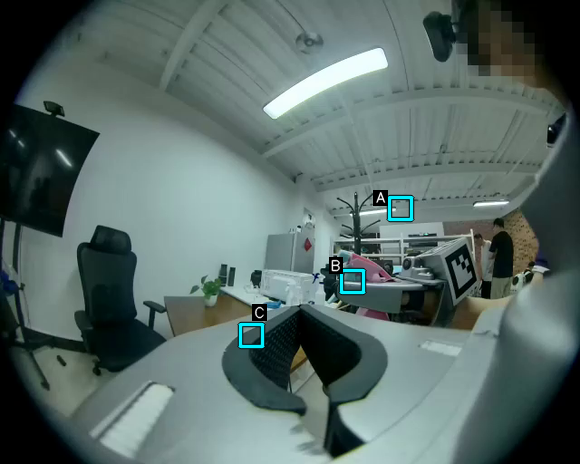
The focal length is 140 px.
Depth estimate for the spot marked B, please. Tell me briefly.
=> 0.16 m from the camera.
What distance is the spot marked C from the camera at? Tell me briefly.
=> It's roughly 0.05 m from the lens.
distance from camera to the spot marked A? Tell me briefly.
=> The depth is 3.03 m.
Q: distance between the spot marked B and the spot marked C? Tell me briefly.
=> Around 0.14 m.
